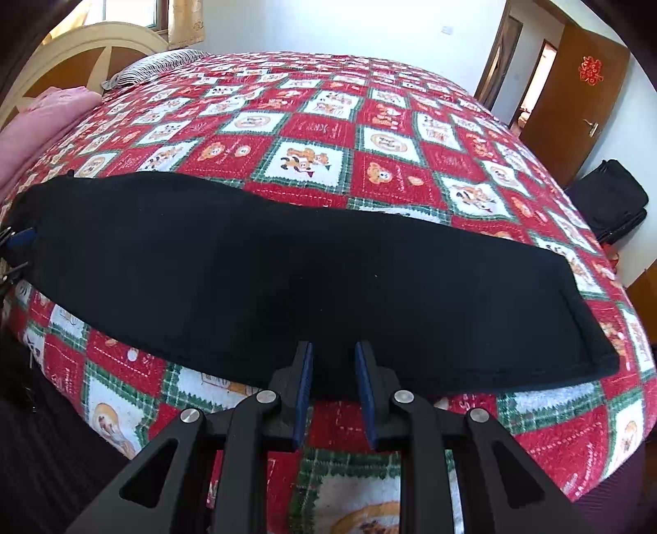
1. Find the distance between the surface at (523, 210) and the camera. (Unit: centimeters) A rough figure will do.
24cm.
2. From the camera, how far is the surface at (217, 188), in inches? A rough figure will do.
7in.
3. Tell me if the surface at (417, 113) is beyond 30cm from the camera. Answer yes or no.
Yes.
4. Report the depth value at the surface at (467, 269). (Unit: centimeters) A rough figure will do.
15cm.
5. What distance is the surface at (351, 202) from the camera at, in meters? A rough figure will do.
0.21m.
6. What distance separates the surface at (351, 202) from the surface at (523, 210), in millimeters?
223mm.
